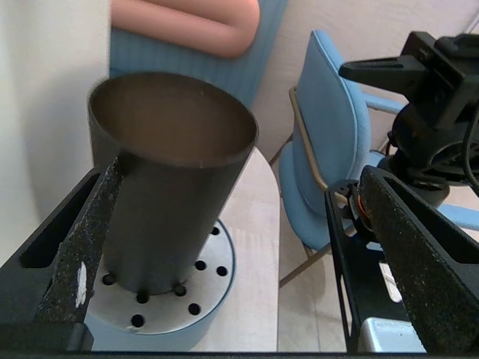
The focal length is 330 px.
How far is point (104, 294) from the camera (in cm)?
19.2
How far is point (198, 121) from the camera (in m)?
0.175
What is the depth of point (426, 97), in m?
0.308
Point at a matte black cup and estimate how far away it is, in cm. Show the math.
Position in the image: (176, 128)
Endpoints: (167, 73), (189, 273)
Size in pixels = √((189 − 167)² + (273 − 73)²) = 201 px
Actual size ≈ 11.7 cm
Depth = focal length × actual size / size in pixels = 330 × 11.7 / 201 = 19.2 cm
